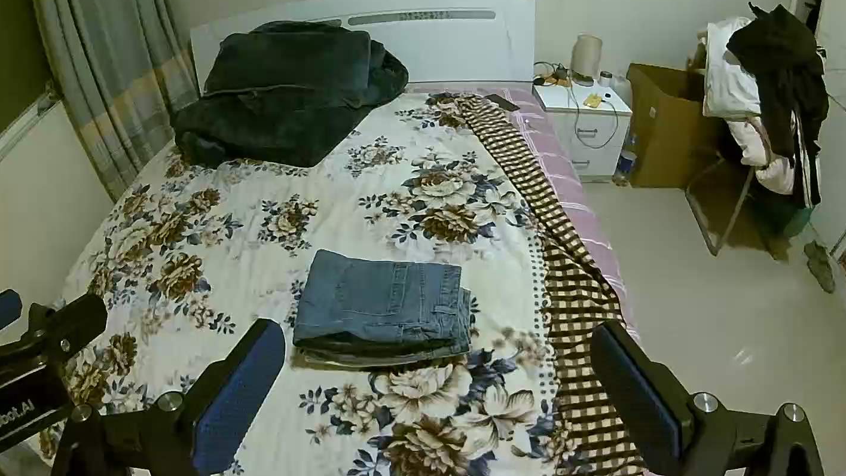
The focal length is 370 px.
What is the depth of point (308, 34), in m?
1.34
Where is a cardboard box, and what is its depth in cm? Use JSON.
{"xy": [676, 146], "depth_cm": 155.9}
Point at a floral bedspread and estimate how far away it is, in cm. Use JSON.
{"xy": [417, 475], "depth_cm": 51.3}
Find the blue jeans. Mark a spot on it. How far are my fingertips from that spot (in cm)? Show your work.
Where the fingertips would meet: at (439, 316), depth ~ 12.9 cm
Blue jeans: at (364, 313), depth ~ 63.9 cm
Forward = object depth - fingertip depth = 63.9 - 12.9 = 51.0 cm
Right of the fingertips ~ -13.1 cm
Down from the fingertips ~ 14.1 cm
Distance = sqrt(forward**2 + right**2 + down**2) = sqrt(51.0**2 + (-13.1)**2 + 14.1**2) = 54.5 cm
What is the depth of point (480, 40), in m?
1.57
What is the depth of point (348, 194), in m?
1.06
